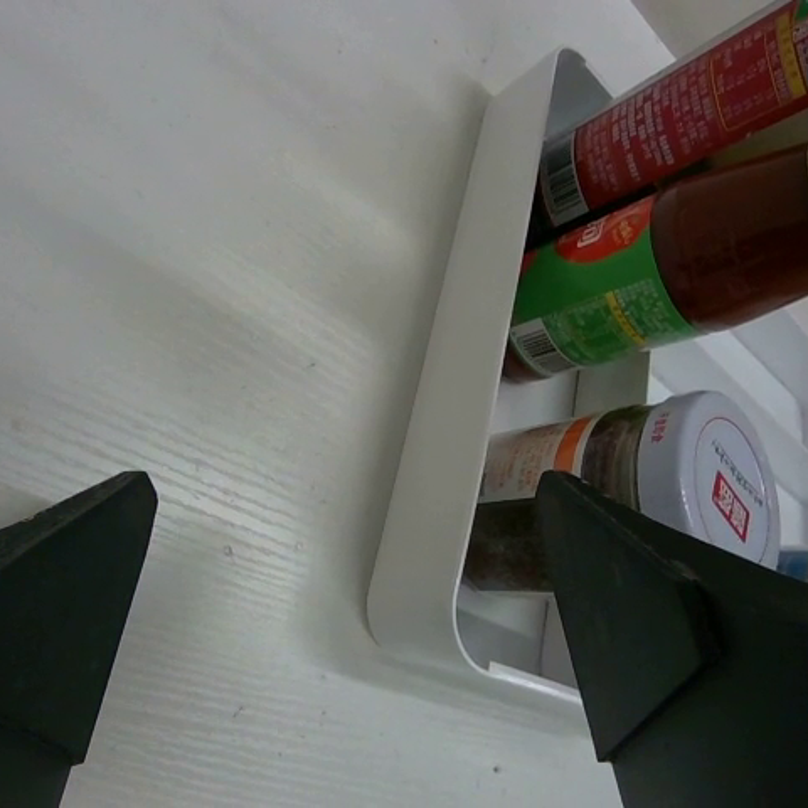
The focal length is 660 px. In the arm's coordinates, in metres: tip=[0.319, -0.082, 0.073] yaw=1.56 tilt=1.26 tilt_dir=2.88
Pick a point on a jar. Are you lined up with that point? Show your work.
Jar: at (684, 462)
Where the gripper would land, going straight down: (220, 516)
Gap right in the picture ≈ 0.085 m
Gap up in the picture ≈ 0.010 m
Picture right, in the arm's axes = (cos(yaw), sin(yaw)) = (cos(1.56), sin(1.56)) = (0.011, 1.000)
Picture up, in the arm's axes = (-sin(yaw), cos(yaw)) = (-1.000, 0.011)
Move = gap right × picture right + gap up × picture up = 0.085 × (0.011, 1.000) + 0.010 × (-1.000, 0.011) = (-0.009, 0.085) m
Target = tip + move = (0.319, -0.082) + (-0.009, 0.085) = (0.310, 0.003) m
Length of the move = √((-0.009)² + 0.085²) = 0.085 m
Lined up (within 0.02 m)? 0.085 ≥ 0.02, so no
